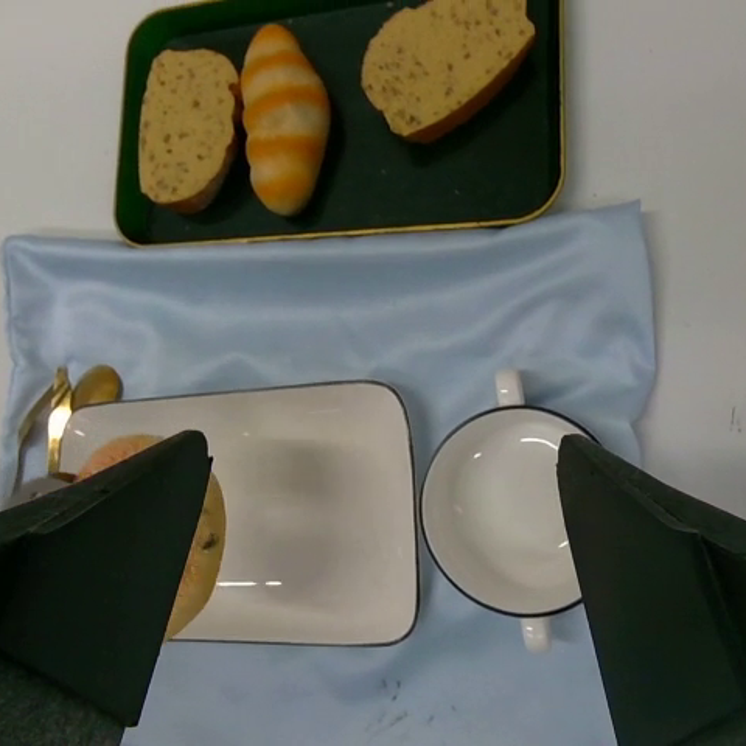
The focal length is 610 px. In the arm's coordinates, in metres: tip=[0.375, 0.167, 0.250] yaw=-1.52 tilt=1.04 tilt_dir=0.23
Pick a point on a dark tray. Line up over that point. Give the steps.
Dark tray: at (491, 171)
Going straight down, the gripper lands at: (497, 452)
Offset right in the picture ≈ -0.003 m
Offset up in the picture ≈ 0.174 m
Picture right, in the arm's axes = (cos(yaw), sin(yaw)) = (cos(-1.52), sin(-1.52)) = (0.051, -0.999)
Picture up, in the arm's axes = (-sin(yaw), cos(yaw)) = (0.999, 0.051)
Move = offset right × picture right + offset up × picture up = -0.003 × (0.051, -0.999) + 0.174 × (0.999, 0.051) = (0.174, 0.012) m
Goal = tip + move = (0.375, 0.167) + (0.174, 0.012) = (0.549, 0.179) m
Distance to move = √(0.174² + 0.012²) = 0.174 m
Lined up to begin with (within 0.02 m)? 0.174 ≥ 0.02, so no
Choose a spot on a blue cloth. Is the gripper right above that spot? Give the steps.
Blue cloth: at (547, 296)
Going straight down, the gripper lands at: (497, 452)
Offset right in the picture ≈ 0.030 m
Offset up in the picture ≈ 0.090 m
Picture right, in the arm's axes = (cos(yaw), sin(yaw)) = (cos(-1.52), sin(-1.52)) = (0.051, -0.999)
Picture up, in the arm's axes = (-sin(yaw), cos(yaw)) = (0.999, 0.051)
Move = offset right × picture right + offset up × picture up = 0.030 × (0.051, -0.999) + 0.090 × (0.999, 0.051) = (0.091, -0.025) m
Goal = tip + move = (0.375, 0.167) + (0.091, -0.025) = (0.466, 0.142) m
Distance to move = √(0.091² + (-0.025)²) = 0.094 m
Lined up (within 0.02 m)? 0.094 ≥ 0.02, so no
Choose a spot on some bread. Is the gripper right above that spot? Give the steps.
Bread: at (191, 104)
Going straight down, the gripper lands at: (497, 452)
Offset right in the picture ≈ -0.204 m
Offset up in the picture ≈ 0.237 m
Picture right, in the arm's axes = (cos(yaw), sin(yaw)) = (cos(-1.52), sin(-1.52)) = (0.051, -0.999)
Picture up, in the arm's axes = (-sin(yaw), cos(yaw)) = (0.999, 0.051)
Move = offset right × picture right + offset up × picture up = -0.204 × (0.051, -0.999) + 0.237 × (0.999, 0.051) = (0.226, 0.216) m
Goal = tip + move = (0.375, 0.167) + (0.226, 0.216) = (0.601, 0.383) m
Distance to move = √(0.226² + 0.216²) = 0.313 m
Lined up (within 0.02 m)? 0.313 ≥ 0.02, so no
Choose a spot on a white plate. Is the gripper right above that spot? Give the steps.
White plate: at (313, 459)
Going straight down, the gripper lands at: (497, 452)
Offset right in the picture ≈ -0.114 m
Offset up in the picture ≈ -0.004 m
Picture right, in the arm's axes = (cos(yaw), sin(yaw)) = (cos(-1.52), sin(-1.52)) = (0.051, -0.999)
Picture up, in the arm's axes = (-sin(yaw), cos(yaw)) = (0.999, 0.051)
Move = offset right × picture right + offset up × picture up = -0.114 × (0.051, -0.999) + (-0.004) × (0.999, 0.051) = (-0.010, 0.114) m
Goal = tip + move = (0.375, 0.167) + (-0.010, 0.114) = (0.365, 0.281) m
Distance to move = √((-0.010)² + 0.114²) = 0.114 m
Lined up (within 0.02 m)? 0.114 ≥ 0.02, so no
